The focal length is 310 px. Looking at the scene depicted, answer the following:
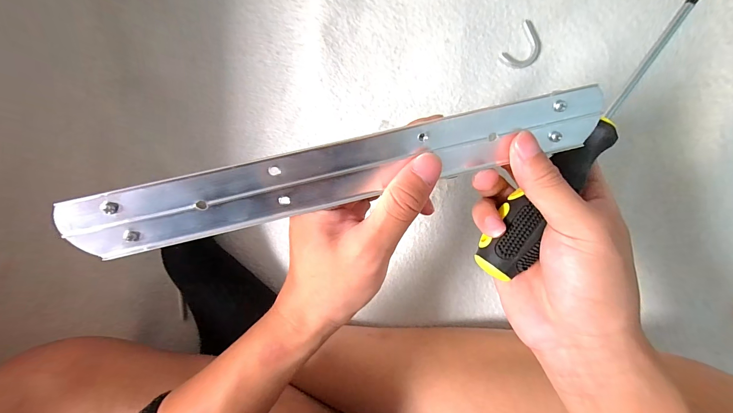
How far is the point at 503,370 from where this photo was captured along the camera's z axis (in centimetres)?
24.7

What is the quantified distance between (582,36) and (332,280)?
34.6 centimetres

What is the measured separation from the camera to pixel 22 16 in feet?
1.000

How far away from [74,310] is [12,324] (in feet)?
0.146

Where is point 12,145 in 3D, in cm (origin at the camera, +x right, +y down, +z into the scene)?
(-33.4, -5.7, 29.1)

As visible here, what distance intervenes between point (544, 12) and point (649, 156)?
17.7 centimetres

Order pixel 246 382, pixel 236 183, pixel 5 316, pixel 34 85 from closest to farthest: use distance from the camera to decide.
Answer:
pixel 236 183 → pixel 246 382 → pixel 5 316 → pixel 34 85

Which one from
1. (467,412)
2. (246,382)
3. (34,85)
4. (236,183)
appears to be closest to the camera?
(236,183)

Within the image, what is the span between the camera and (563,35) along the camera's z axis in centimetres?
31.2

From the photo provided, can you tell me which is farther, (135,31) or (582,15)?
(135,31)

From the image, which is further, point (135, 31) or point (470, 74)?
point (135, 31)

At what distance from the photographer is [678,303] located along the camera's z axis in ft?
0.934

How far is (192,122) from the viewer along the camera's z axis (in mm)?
348

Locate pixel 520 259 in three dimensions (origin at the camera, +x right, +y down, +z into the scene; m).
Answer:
(0.085, 0.029, 0.170)

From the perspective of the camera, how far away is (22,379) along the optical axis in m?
0.211

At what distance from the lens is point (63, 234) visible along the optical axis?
0.143 m

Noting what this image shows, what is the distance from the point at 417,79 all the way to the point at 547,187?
0.212 meters

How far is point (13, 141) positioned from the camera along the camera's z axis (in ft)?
0.959

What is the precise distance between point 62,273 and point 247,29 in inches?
12.61

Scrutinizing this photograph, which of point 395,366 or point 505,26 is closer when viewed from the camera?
point 395,366

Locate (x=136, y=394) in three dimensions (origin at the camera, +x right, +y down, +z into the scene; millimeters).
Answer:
(-173, 141, 232)

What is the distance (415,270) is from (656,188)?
24.2cm

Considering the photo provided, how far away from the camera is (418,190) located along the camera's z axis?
0.502 ft
